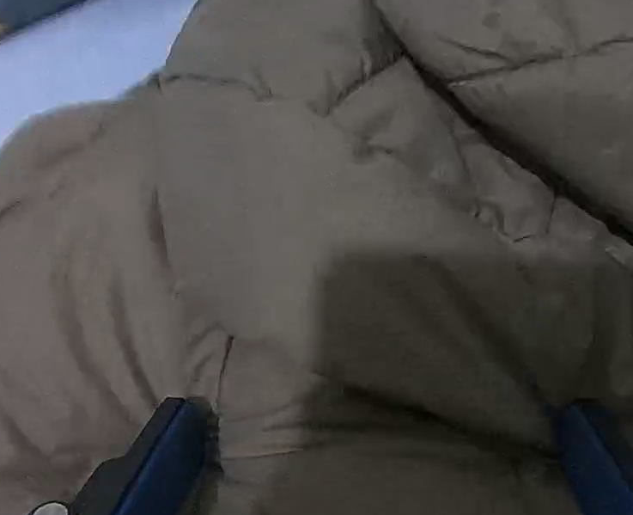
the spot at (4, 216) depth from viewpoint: 5.9 inches
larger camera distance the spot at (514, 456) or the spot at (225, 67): the spot at (225, 67)
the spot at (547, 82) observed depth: 4.0 inches
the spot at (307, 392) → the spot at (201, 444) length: 1.0 inches
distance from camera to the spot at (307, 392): 3.9 inches
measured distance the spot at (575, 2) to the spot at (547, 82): 1.0 inches
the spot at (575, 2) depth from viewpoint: 4.1 inches
